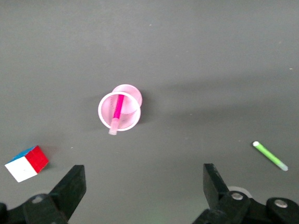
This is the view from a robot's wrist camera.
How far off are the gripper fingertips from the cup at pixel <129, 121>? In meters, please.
0.317 meters
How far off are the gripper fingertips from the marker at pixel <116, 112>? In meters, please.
0.304 meters
